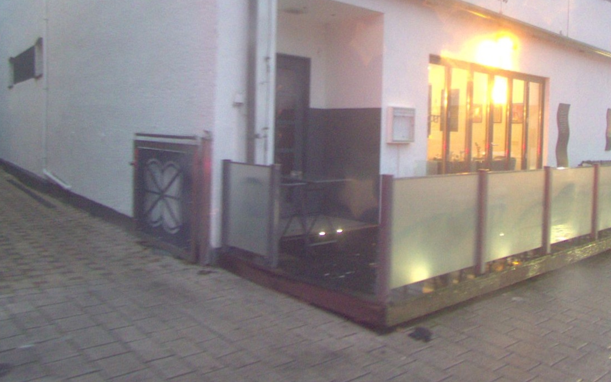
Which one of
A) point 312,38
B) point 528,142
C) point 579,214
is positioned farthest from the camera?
point 528,142

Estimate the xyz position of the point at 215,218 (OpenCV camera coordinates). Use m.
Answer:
(-0.92, 0.27, 5.67)

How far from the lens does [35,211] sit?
30.8 ft

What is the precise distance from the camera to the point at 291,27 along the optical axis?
7484 millimetres

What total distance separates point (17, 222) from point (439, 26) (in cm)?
691

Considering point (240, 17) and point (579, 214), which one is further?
point (579, 214)

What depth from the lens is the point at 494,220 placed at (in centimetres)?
522

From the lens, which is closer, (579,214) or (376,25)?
(579,214)

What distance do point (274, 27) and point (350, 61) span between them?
122 cm

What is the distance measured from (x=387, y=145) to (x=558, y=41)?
228 inches

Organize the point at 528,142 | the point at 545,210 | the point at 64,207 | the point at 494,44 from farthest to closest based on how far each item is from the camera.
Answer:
the point at 528,142 > the point at 64,207 > the point at 494,44 > the point at 545,210

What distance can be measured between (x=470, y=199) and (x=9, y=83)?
16620mm

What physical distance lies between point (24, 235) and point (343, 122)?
4.51 m

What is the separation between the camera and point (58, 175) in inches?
447

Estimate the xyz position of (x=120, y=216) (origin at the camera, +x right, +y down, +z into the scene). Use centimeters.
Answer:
(-271, 36, 808)

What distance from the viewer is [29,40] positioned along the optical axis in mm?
13789

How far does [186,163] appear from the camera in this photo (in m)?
5.85

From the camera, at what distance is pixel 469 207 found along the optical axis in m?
4.90

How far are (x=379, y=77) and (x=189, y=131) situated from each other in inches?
110

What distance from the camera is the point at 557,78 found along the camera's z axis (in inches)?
441

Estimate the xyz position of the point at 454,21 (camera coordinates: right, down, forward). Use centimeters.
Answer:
(230, -254, 837)

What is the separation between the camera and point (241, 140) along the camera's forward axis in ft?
18.9

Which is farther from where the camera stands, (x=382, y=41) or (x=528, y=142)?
(x=528, y=142)
